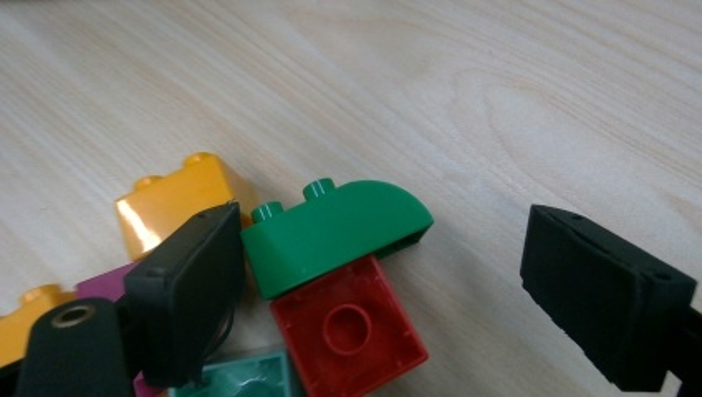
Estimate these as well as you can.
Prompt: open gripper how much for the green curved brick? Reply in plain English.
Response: Approximately 2.2 cm.

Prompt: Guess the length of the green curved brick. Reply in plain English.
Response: Best guess, 4.6 cm.

